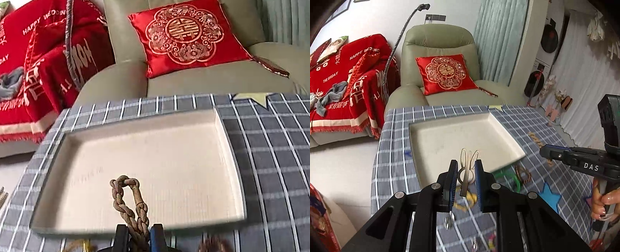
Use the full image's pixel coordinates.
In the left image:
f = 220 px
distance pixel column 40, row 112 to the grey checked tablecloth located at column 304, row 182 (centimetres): 98
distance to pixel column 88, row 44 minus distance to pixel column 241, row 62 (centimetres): 43
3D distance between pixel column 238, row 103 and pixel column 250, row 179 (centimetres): 19
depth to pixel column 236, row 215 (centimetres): 25
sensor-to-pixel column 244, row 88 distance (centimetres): 62
